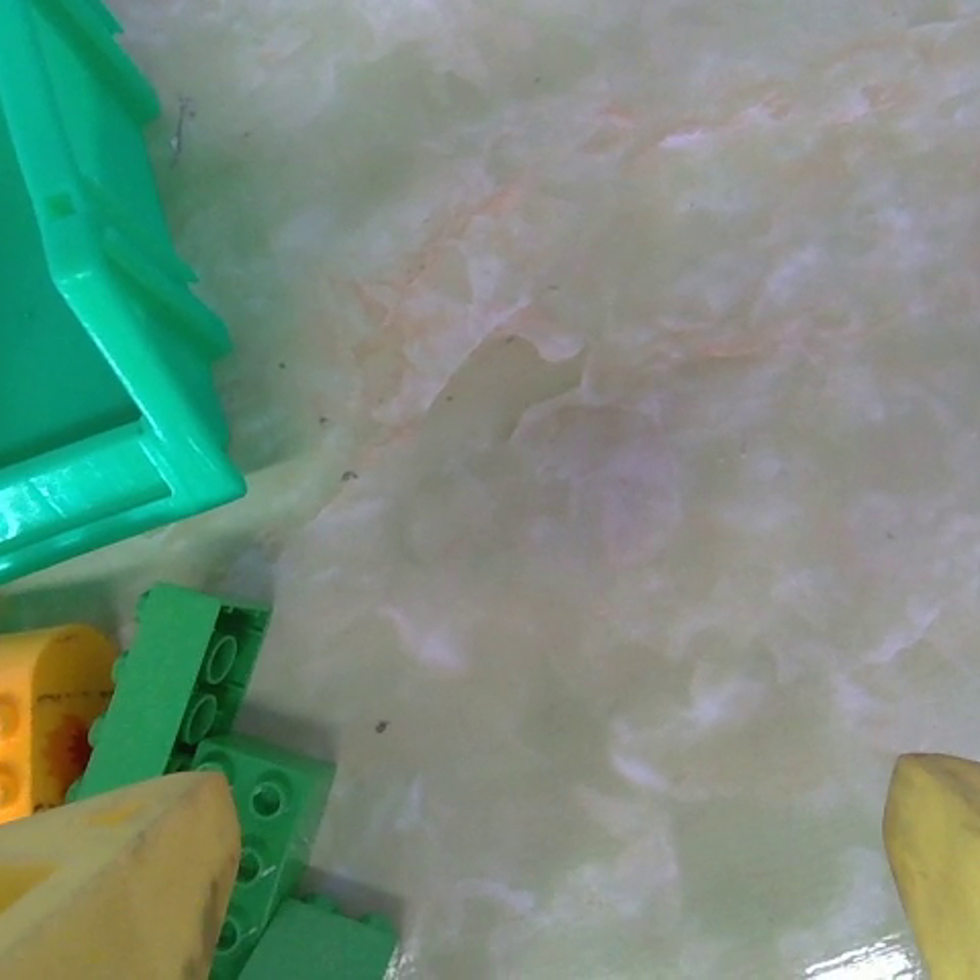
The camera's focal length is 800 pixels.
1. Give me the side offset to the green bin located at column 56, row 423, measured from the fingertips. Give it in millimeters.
left: 152 mm
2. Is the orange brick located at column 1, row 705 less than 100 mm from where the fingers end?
no
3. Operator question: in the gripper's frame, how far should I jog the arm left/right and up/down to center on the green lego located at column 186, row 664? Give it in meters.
left: 0.090 m; down: 0.048 m
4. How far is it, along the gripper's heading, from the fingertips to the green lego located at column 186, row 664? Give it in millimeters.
89 mm
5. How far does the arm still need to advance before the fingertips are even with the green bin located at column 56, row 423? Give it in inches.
6.3 in
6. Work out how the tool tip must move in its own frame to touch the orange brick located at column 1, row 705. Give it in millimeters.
left: 132 mm; down: 53 mm; forward: 80 mm
